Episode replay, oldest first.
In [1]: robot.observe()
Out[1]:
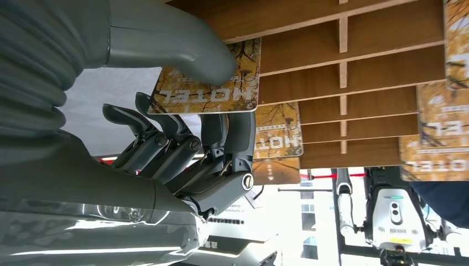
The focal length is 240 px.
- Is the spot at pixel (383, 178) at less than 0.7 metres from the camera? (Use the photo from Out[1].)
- Nope
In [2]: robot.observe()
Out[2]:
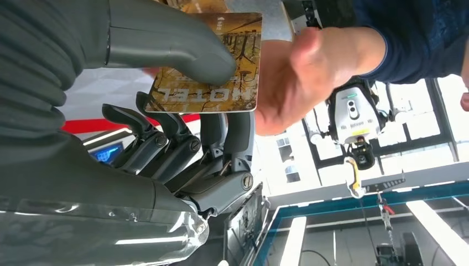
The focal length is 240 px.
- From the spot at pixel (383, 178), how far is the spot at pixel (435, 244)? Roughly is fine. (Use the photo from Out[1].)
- 0.4 metres
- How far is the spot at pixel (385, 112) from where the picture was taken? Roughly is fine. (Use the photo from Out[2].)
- 1.6 metres
